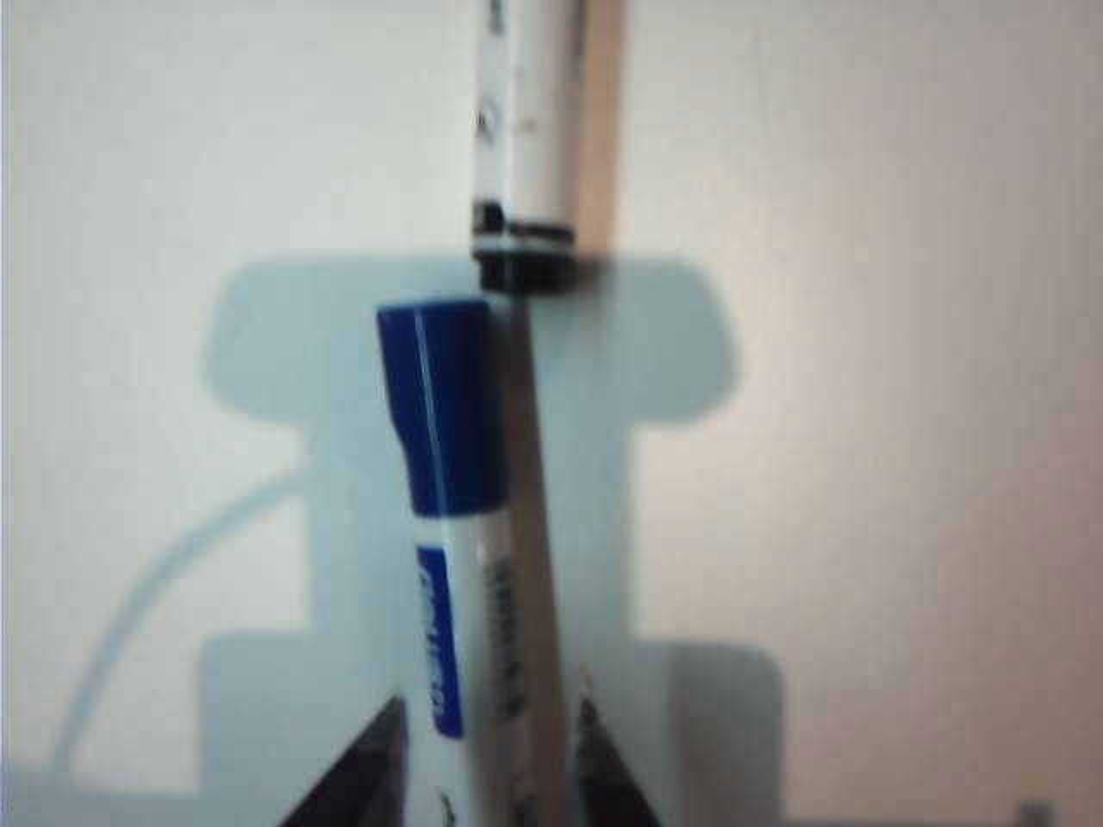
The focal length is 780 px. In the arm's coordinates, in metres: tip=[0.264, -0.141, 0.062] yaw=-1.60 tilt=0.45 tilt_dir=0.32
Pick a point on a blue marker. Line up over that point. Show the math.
Blue marker: pixel (455, 571)
Going straight down, the gripper lands at: (534, 646)
Offset right in the image: about -0.011 m
Offset up in the image: about 0.013 m
Image right, in the arm's axes = (cos(yaw), sin(yaw)) = (cos(-1.60), sin(-1.60)) = (-0.029, -1.000)
Image up, in the arm's axes = (-sin(yaw), cos(yaw)) = (1.000, -0.029)
Move = offset right * image right + offset up * image up = -0.011 * (-0.029, -1.000) + 0.013 * (1.000, -0.029) = (0.013, 0.011) m
Goal = tip + move = (0.264, -0.141) + (0.013, 0.011) = (0.277, -0.130) m
Distance to move = sqrt(0.013^2 + 0.011^2) = 0.017 m
Lined up before moving (within 0.02 m)? 0.017 < 0.02, so yes
